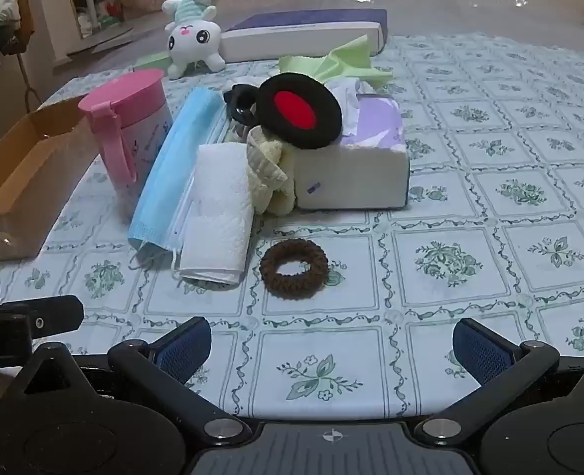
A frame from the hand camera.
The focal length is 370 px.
- Work out how far the brown scrunchie at [293, 266] is from the camera's viewpoint. (in millimeters)
- 294 millimetres
- Could you check which is nearer to the camera, the surface at [265, 284] or the surface at [282, 43]?
- The surface at [265, 284]
- What depth would a depth sensor at the camera report for the surface at [104, 2]? (in millimeters)
- 1799 millimetres
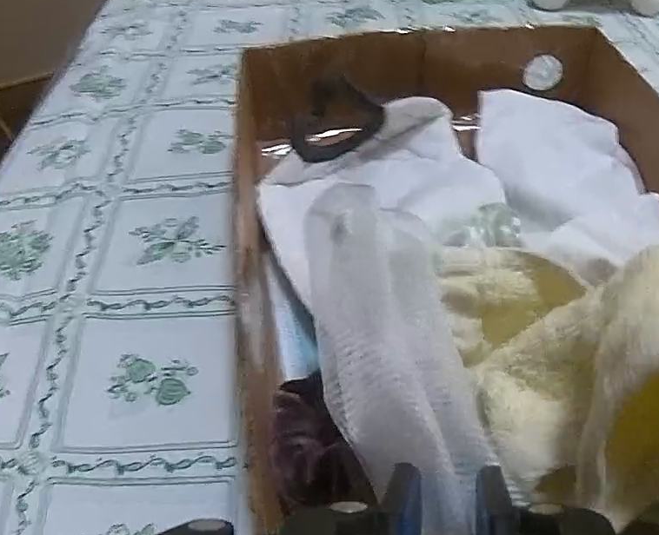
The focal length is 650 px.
- Work out how far the surface at [0, 370] is from the camera's viewpoint. (in millimeters)
- 285 millimetres
- Could you check which is nearer to the camera, the surface at [47, 459] or the surface at [427, 195]?
- The surface at [47, 459]
- What depth would a depth sensor at the camera report for the surface at [501, 399]? (in millimeters)
- 155 millimetres
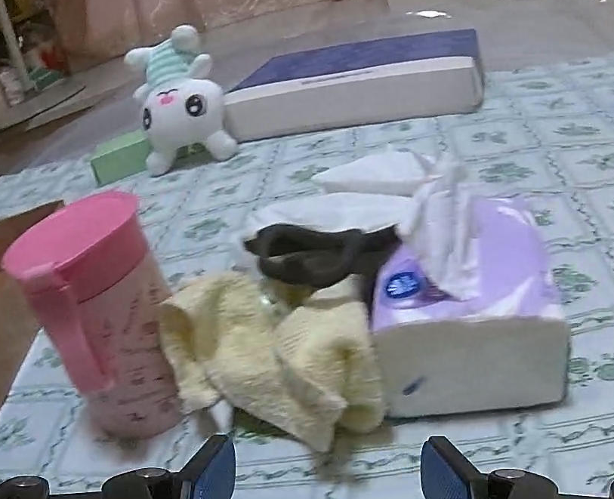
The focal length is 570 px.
- Work out how far the surface at [446, 405] is from the camera's viewpoint. (in millimeters)
- 282 millimetres
- Could you check which is nearer to the camera, the dark sock at [315, 252] or the tissue pack at [470, 343]?
- The tissue pack
- What depth would a depth sensor at the camera report for the surface at [199, 7]? (in millimeters)
- 2180 millimetres
